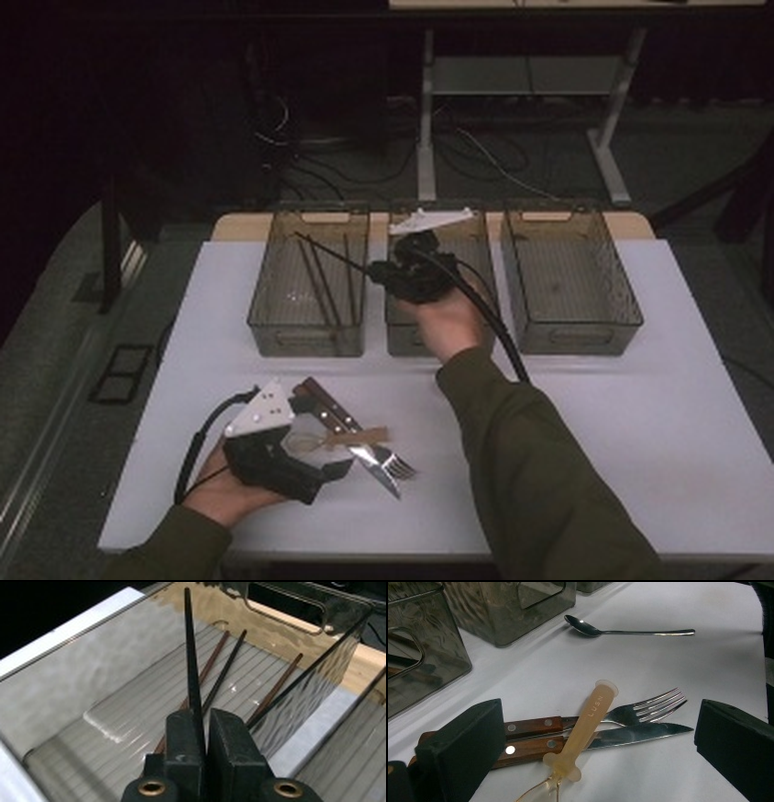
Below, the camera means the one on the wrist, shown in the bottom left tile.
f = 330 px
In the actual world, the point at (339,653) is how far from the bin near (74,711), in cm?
21.6 centimetres
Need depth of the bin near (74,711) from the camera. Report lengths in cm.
28.3 centimetres
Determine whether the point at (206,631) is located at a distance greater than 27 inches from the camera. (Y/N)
N
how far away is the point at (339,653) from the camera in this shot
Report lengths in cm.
24.3 centimetres
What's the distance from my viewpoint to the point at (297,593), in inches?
11.6 inches
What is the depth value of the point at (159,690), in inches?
12.1 inches
